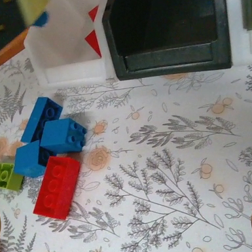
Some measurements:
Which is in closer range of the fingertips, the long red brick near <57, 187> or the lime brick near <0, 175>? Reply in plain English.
Looking at the long red brick near <57, 187> and the lime brick near <0, 175>, the one closer to the robot's fingers is the long red brick.

